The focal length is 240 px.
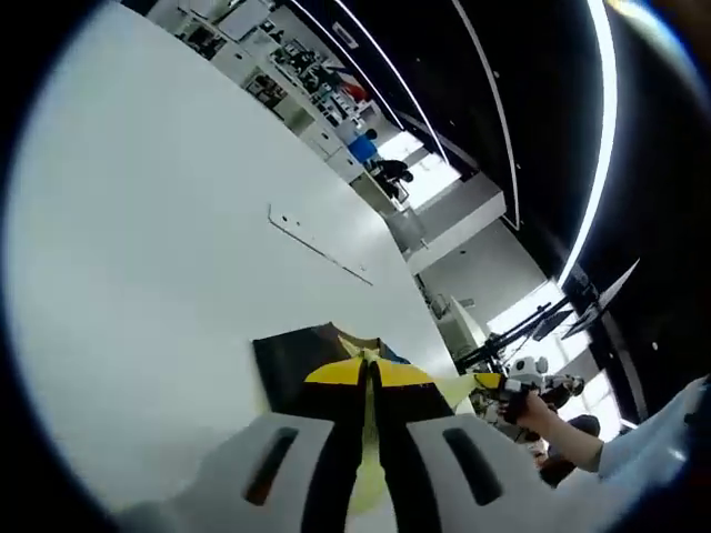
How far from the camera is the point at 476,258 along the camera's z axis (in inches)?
188.87

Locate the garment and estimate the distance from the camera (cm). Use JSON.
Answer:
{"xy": [286, 363], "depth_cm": 19.3}

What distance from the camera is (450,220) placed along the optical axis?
4147mm

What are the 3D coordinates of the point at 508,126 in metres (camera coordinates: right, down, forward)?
(1.885, -1.797, 2.314)

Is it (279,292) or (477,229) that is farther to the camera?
(477,229)

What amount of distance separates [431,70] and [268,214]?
4.160m

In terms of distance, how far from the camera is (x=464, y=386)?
0.314 m

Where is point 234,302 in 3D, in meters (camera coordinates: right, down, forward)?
(-0.123, 0.039, 0.193)

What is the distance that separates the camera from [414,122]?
5.412 meters

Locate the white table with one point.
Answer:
(144, 255)

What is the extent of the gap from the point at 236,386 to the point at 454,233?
4.526 m

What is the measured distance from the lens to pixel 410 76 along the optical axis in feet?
11.495

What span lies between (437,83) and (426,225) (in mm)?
2729

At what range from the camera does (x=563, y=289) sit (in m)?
3.415

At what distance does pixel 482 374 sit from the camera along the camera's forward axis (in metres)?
0.348

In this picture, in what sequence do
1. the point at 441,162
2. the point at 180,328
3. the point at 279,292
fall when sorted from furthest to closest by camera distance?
the point at 441,162 > the point at 279,292 > the point at 180,328

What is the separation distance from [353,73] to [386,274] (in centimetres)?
664.1

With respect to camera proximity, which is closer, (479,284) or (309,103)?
(309,103)

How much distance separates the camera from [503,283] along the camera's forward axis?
428.9cm
